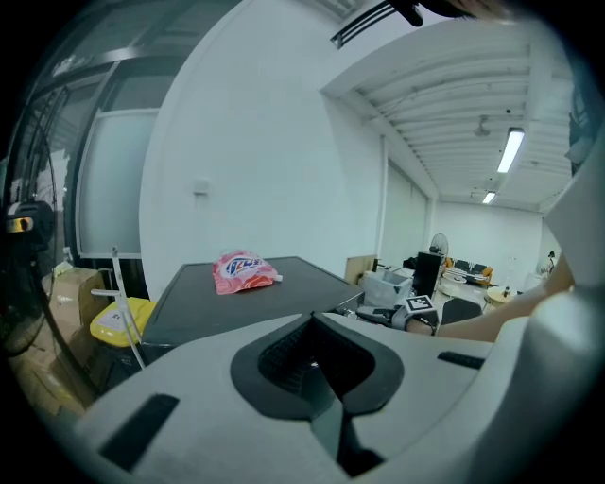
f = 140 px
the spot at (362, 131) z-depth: 4.6 ft
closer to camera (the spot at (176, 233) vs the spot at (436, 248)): the spot at (176, 233)
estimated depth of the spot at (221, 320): 0.8 ft
